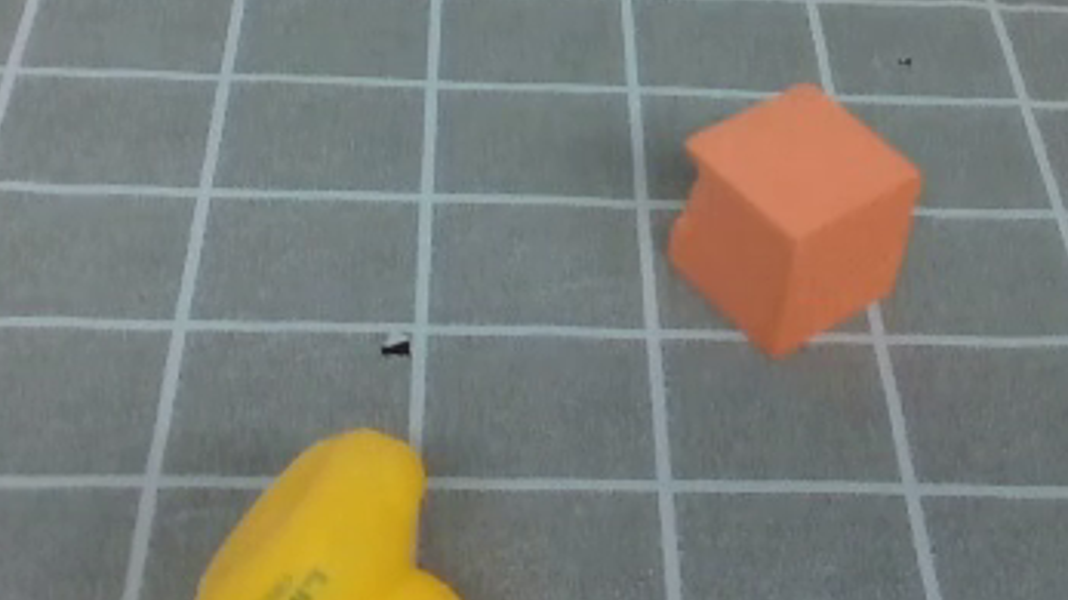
**Question:** As a shutter curtain closes across the frame starting from the left, which is hidden last, the yellow duck or the orange cube near (x=789, y=235)?
**Answer:** The orange cube

**Question:** Were the yellow duck and the orange cube near (x=789, y=235) swapped, would the camera then see the orange cube near (x=789, y=235) to the left or right of the yellow duck?
**Answer:** Left

